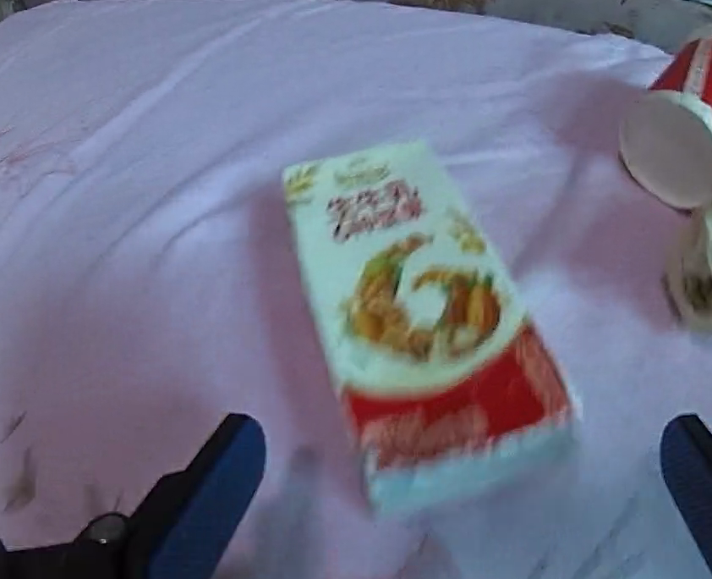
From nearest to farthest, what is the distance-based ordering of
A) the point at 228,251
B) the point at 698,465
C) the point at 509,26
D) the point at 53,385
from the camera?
the point at 698,465 → the point at 53,385 → the point at 228,251 → the point at 509,26

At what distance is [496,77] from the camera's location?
0.261 metres

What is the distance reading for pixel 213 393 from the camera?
154mm

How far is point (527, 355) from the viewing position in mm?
125

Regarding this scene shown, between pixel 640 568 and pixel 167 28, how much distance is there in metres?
0.427

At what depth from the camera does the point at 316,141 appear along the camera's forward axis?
0.231m

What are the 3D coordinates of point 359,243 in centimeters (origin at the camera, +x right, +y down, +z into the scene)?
(0.1, -1.4, 15.7)

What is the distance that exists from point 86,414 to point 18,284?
8.1cm

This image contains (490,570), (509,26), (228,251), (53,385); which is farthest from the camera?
(509,26)

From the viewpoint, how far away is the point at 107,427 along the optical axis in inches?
5.85

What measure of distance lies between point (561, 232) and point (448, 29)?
0.195 meters

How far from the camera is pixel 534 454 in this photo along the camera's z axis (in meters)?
0.123

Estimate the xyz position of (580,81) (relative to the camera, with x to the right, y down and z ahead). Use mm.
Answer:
(123, -118, 255)

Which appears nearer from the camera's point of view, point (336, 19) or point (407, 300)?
point (407, 300)

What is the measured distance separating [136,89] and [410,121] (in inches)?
7.01

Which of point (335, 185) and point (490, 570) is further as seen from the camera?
point (335, 185)

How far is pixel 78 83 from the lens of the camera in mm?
307

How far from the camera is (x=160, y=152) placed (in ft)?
0.779

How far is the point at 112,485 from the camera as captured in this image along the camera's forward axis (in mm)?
136

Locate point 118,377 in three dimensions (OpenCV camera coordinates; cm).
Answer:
(-8.1, 2.9, 16.0)

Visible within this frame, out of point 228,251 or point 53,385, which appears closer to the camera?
point 53,385

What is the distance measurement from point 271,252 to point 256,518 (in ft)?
0.313

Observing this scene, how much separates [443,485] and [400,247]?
69 millimetres
